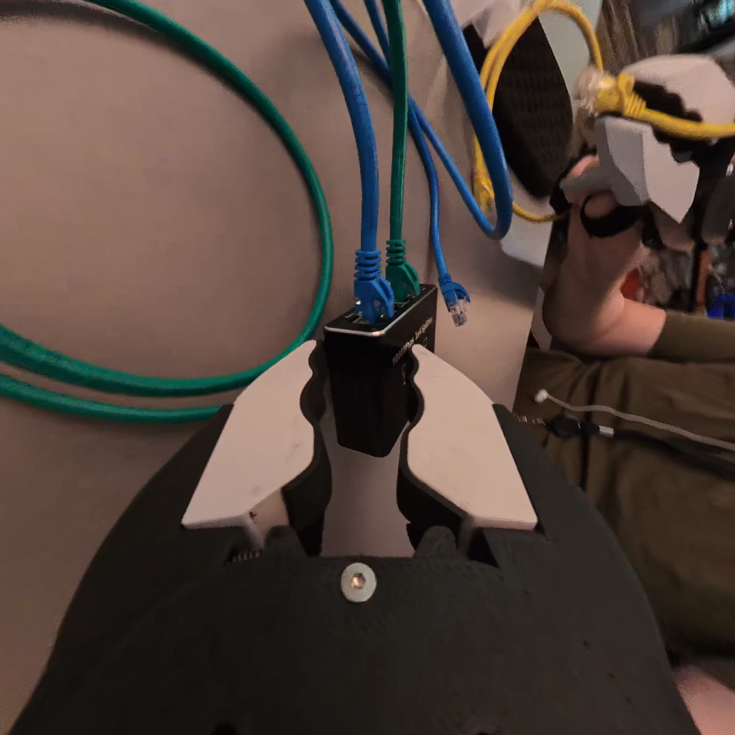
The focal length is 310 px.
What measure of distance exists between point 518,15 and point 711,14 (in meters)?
5.635

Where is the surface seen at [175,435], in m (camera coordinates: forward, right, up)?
(0.138, -0.085, -0.030)

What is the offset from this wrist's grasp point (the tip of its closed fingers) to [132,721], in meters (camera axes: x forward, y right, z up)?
(-0.106, -0.028, -0.052)

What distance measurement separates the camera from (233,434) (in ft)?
0.270

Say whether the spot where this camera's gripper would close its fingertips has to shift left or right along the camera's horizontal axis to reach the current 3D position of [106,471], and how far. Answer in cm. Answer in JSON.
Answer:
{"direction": "left", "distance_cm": 10.4}

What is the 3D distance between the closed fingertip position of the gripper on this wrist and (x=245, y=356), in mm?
62

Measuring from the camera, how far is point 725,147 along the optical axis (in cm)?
18.4

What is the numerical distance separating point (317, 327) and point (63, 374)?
0.106 m

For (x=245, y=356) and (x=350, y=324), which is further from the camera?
(x=245, y=356)

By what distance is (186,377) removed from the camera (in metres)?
0.139

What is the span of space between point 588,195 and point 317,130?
0.599 feet

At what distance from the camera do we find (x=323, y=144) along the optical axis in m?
0.177

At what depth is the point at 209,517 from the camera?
0.063 m

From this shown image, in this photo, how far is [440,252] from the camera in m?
0.222

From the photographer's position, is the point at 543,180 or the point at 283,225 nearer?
the point at 283,225

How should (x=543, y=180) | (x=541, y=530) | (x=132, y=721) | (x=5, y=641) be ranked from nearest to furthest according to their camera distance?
(x=132, y=721)
(x=541, y=530)
(x=5, y=641)
(x=543, y=180)

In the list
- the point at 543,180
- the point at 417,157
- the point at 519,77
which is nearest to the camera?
the point at 417,157

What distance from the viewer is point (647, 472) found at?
354 mm

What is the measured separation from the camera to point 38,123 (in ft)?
0.355

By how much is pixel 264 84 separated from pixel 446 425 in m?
0.188

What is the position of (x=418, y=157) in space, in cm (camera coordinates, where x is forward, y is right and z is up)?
(22.6, 3.8, 15.4)

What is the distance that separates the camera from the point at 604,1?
84.07 inches

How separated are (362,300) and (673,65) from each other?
7.77 inches

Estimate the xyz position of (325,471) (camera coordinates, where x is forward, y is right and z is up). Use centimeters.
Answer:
(7.9, -1.1, -2.6)

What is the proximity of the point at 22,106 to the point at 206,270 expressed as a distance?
0.238ft

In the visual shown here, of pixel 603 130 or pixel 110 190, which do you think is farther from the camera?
pixel 603 130

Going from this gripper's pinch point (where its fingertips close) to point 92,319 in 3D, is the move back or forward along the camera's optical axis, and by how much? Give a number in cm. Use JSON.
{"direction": "back", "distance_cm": 2.5}
